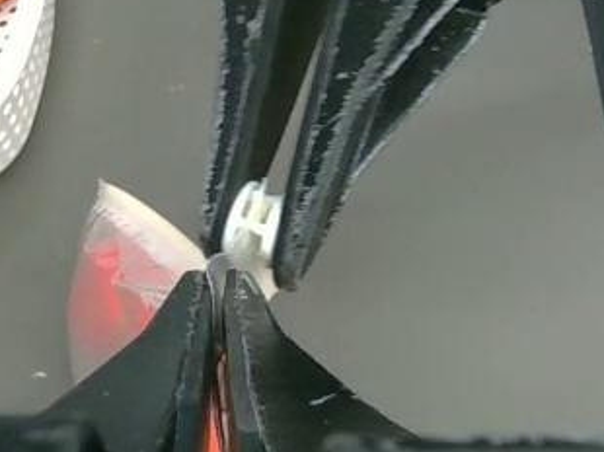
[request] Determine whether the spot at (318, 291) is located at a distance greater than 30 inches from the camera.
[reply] no
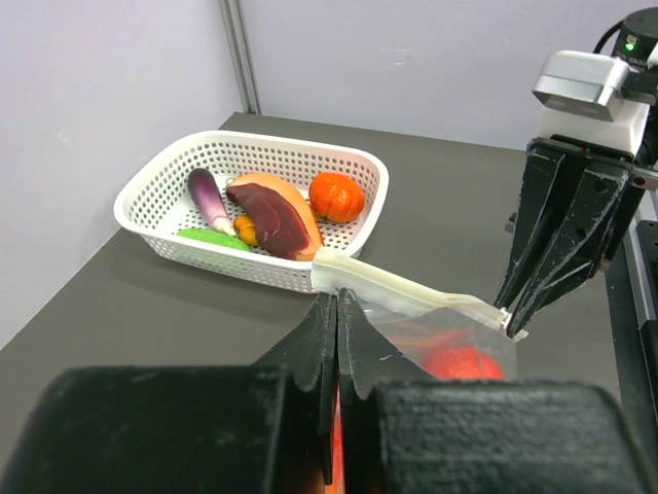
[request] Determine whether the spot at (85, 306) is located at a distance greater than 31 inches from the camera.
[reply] no
